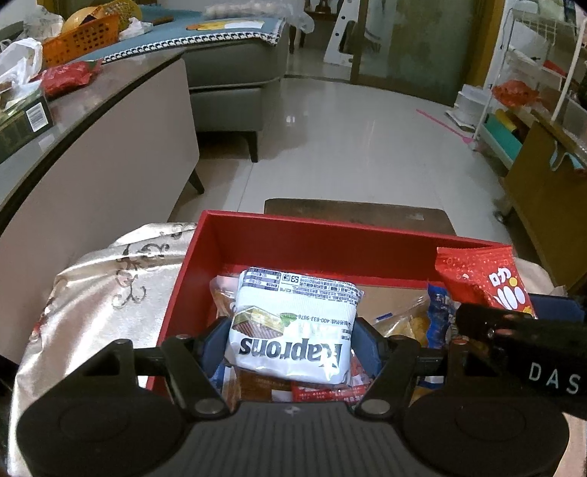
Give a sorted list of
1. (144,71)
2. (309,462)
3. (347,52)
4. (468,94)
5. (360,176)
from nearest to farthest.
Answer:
(309,462), (144,71), (360,176), (468,94), (347,52)

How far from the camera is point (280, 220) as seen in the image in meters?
0.218

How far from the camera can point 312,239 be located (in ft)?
0.750

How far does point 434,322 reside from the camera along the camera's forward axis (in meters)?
0.174

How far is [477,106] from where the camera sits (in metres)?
1.107

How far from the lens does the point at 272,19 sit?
0.700 metres

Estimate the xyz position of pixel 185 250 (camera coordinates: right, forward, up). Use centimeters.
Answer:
(-10.5, 26.2, -1.1)

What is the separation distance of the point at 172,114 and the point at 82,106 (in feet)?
0.743

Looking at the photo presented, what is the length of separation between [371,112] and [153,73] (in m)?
1.050

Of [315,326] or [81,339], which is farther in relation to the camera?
[81,339]

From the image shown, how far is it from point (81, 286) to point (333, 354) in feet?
0.813

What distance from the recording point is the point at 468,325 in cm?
11.7

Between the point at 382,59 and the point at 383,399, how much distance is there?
180.7 cm

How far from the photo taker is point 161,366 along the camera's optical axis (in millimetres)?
82

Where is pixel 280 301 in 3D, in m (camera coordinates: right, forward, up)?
(-0.006, 0.142, -0.032)

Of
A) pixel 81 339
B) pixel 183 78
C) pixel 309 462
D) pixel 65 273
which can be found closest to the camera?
pixel 309 462

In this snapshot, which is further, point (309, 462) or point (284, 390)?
point (284, 390)

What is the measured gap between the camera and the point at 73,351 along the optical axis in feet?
0.600

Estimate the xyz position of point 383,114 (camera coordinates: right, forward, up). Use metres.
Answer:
(0.421, 1.190, 0.586)

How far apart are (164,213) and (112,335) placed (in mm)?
349

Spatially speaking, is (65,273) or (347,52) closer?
(65,273)

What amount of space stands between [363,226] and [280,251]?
7.3 cm

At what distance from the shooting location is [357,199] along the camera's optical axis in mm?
763
